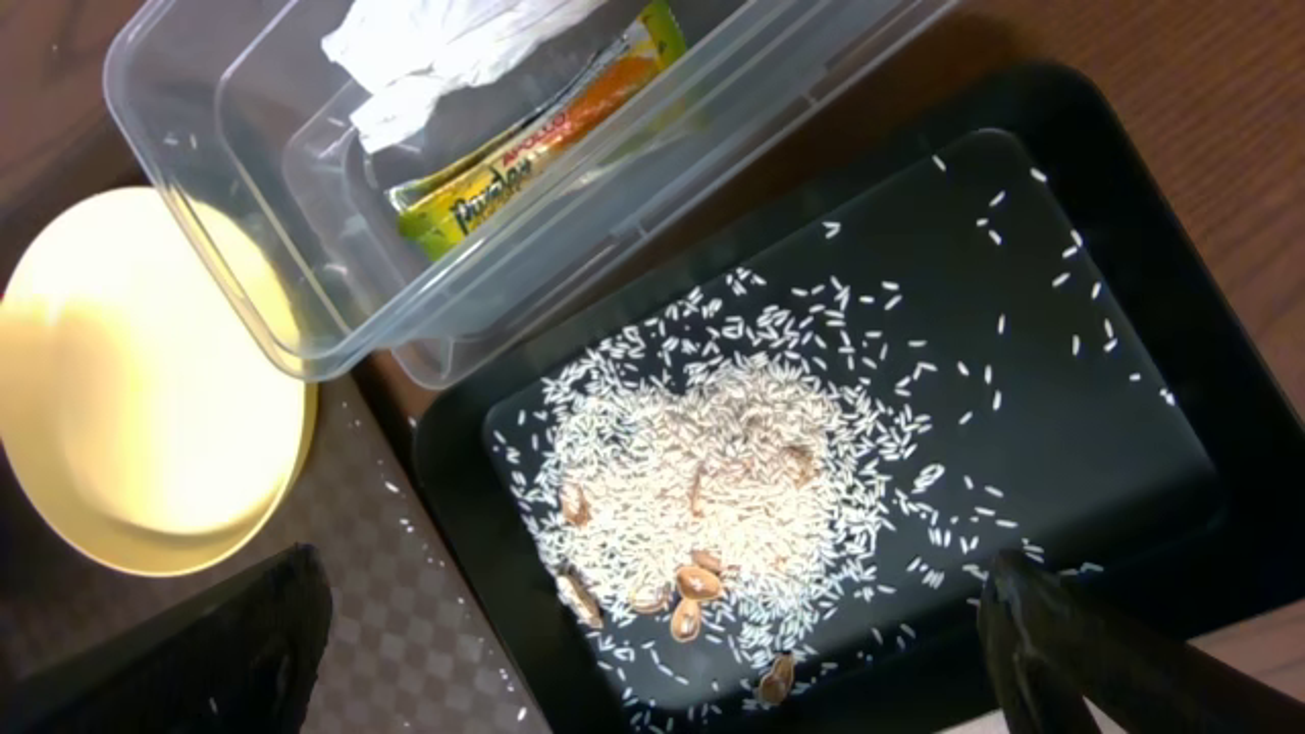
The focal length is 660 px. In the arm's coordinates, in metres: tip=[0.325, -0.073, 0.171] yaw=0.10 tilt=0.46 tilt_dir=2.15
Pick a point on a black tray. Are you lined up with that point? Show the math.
Black tray: pixel (1189, 533)
Where the gripper would land: (746, 441)
Gap right in the picture ~ 0.158 m
Gap up in the picture ~ -0.027 m
Picture right, in the arm's axes = (cos(yaw), sin(yaw)) = (cos(0.10), sin(0.10)) = (0.995, 0.100)
Picture up, in the arm's axes = (-sin(yaw), cos(yaw)) = (-0.100, 0.995)
Move = gap right * picture right + gap up * picture up = 0.158 * (0.995, 0.100) + (-0.027) * (-0.100, 0.995) = (0.160, -0.011) m
Goal = tip + move = (0.325, -0.073) + (0.160, -0.011) = (0.485, -0.084) m
Distance to move = sqrt(0.160**2 + (-0.011)**2) = 0.160 m
Lined up (within 0.02 m)? 0.160 >= 0.02, so no
